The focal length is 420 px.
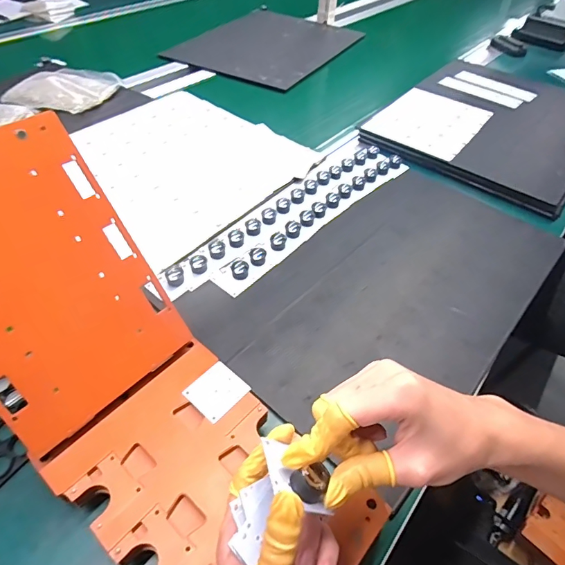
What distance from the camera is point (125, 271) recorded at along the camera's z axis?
377mm

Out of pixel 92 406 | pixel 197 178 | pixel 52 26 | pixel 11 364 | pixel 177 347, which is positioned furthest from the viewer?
pixel 52 26

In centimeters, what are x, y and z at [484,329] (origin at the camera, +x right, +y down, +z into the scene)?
(23.7, 5.5, 48.7)

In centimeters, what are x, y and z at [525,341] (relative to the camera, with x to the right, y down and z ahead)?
(48.8, 11.8, 83.6)

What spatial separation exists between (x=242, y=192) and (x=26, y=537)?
19.13 inches

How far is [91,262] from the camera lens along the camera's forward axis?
36.1 centimetres

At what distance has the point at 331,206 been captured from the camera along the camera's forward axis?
622mm

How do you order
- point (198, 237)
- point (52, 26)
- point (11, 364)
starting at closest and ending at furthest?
1. point (11, 364)
2. point (198, 237)
3. point (52, 26)

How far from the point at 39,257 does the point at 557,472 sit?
16.50 inches

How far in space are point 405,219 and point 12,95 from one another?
765mm

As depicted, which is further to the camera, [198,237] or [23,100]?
[23,100]

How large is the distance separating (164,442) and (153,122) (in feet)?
2.01

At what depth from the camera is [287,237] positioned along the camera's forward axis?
1.865 ft

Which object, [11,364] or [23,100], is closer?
[11,364]

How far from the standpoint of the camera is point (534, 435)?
28.5 cm

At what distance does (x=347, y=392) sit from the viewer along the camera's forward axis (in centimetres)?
26.2

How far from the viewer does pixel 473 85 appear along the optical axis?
35.89 inches

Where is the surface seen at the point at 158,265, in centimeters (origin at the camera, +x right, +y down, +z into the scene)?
(-15.7, -2.2, 52.9)

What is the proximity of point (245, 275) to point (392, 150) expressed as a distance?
0.39 meters

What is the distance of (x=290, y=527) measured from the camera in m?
0.23

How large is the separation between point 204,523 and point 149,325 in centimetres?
17.3

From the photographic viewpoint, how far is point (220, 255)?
537 millimetres

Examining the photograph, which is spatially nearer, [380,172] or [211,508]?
[211,508]
